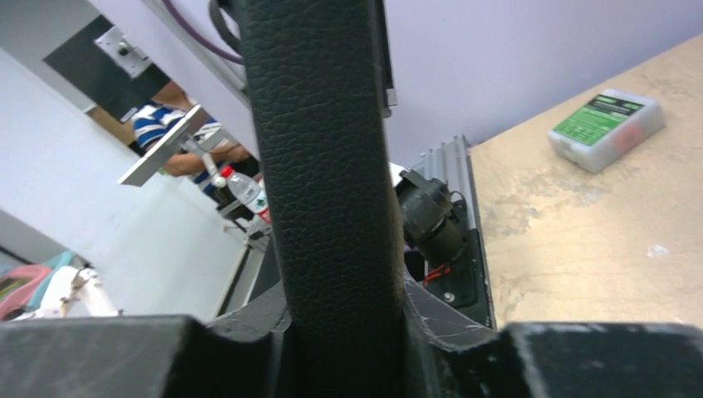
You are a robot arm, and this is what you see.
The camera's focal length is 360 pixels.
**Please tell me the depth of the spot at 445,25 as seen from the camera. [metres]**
0.591 m

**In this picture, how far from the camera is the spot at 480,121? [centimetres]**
70.2 cm

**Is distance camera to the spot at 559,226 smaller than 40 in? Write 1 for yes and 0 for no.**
1

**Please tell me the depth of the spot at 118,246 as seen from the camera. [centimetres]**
232.0 cm

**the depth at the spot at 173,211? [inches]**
109.4 in

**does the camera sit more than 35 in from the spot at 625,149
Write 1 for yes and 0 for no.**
0

